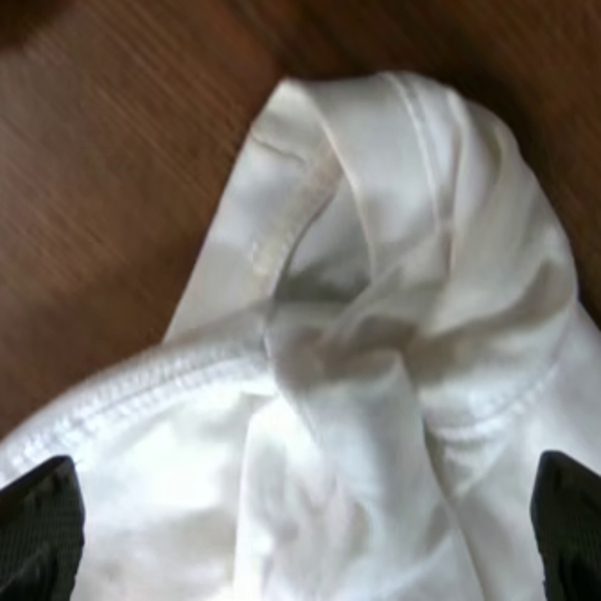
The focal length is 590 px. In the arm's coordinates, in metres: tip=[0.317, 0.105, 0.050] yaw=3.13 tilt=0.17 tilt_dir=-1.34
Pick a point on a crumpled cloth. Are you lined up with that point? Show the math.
Crumpled cloth: at (400, 314)
Going straight down, the gripper lands at: (315, 376)
Offset right in the picture: about 0.021 m
Offset up in the picture: about 0.011 m
Picture right, in the arm's axes = (cos(yaw), sin(yaw)) = (cos(3.13), sin(3.13)) = (-1.000, 0.012)
Picture up, in the arm's axes = (-sin(yaw), cos(yaw)) = (-0.012, -1.000)
Move = offset right * picture right + offset up * picture up = 0.021 * (-1.000, 0.012) + 0.011 * (-0.012, -1.000) = (-0.021, -0.011) m
New position = tip + move = (0.317, 0.105) + (-0.021, -0.011) = (0.296, 0.094) m
Distance to move = sqrt((-0.021)^2 + (-0.011)^2) = 0.024 m
Lined up (within 0.02 m)? 0.024 >= 0.02, so no
